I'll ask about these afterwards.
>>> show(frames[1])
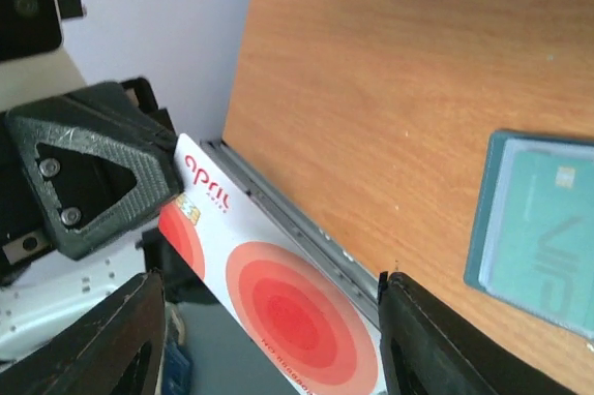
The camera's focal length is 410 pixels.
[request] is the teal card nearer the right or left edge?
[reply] right
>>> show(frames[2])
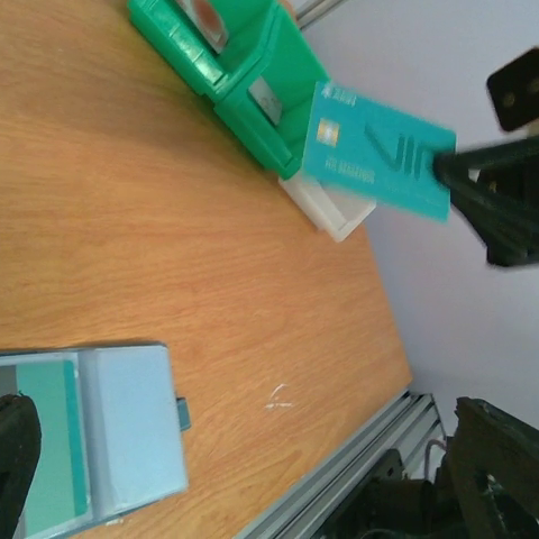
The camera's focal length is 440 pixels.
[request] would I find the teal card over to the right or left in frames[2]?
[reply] right
